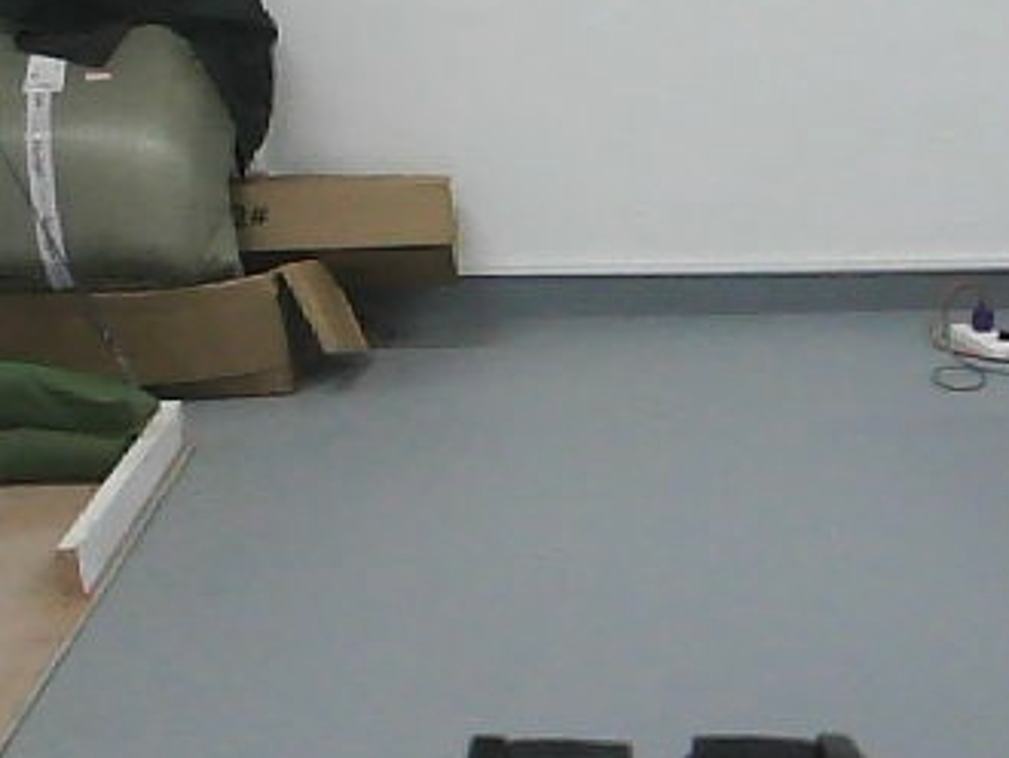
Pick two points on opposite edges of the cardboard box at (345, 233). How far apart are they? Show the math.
Physical size ≈ 22.9 cm
Opposite edges: (345, 175), (345, 282)
Size in the image = 282 - 175 = 107 px
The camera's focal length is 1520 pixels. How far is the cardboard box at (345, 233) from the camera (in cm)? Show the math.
Distance from the camera = focal length × physical size / size in the image = 1520 × 22.9 / 107 = 325.3 cm
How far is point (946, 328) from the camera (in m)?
3.489
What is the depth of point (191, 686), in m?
1.975
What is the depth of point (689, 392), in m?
3.097
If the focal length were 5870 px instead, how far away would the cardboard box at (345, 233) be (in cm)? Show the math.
Distance from the camera = focal length × physical size / size in the image = 5870 × 22.9 / 107 = 1256.3 cm
